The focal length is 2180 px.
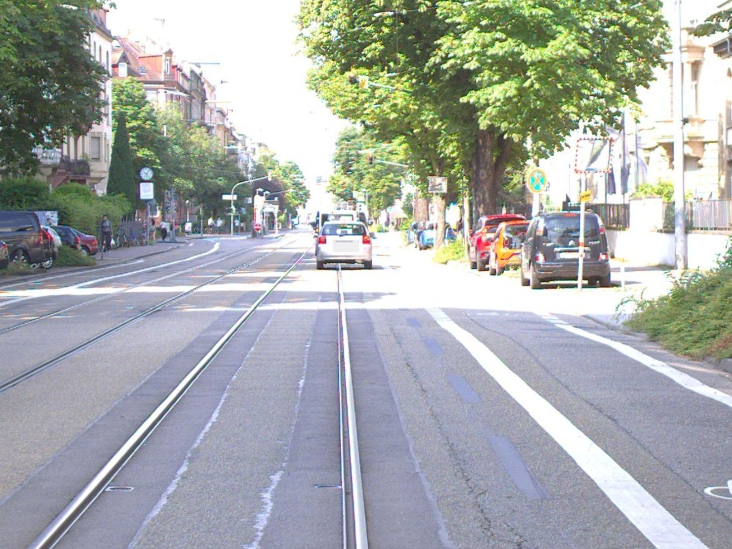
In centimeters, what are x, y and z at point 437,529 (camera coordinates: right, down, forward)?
(37, 130, 1122)

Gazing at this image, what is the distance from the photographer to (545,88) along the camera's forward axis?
55.4m

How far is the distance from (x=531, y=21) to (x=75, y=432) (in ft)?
127

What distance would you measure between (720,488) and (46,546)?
184 inches

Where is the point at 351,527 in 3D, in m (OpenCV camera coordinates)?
(-0.07, 1.28, 11.13)

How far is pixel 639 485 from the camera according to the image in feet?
43.7

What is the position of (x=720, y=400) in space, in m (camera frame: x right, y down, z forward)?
(3.22, 1.14, 19.87)

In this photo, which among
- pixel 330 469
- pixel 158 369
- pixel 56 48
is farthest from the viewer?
pixel 56 48

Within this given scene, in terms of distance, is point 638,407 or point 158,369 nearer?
point 638,407

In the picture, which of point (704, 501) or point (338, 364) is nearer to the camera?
point (704, 501)

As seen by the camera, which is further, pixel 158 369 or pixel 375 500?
pixel 158 369

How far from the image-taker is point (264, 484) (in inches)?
514

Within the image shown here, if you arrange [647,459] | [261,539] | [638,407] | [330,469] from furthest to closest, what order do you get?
[638,407]
[647,459]
[330,469]
[261,539]

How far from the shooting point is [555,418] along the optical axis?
17.6 metres

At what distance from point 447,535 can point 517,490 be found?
172 cm

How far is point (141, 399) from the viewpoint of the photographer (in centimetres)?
1907

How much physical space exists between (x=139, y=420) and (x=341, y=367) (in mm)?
6341

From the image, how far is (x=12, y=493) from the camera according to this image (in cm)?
1258

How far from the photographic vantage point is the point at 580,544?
10795mm

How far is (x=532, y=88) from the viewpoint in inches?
2119

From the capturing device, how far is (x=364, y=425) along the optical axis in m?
17.3

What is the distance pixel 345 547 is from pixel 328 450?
4.38m

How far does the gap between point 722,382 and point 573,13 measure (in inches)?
1762
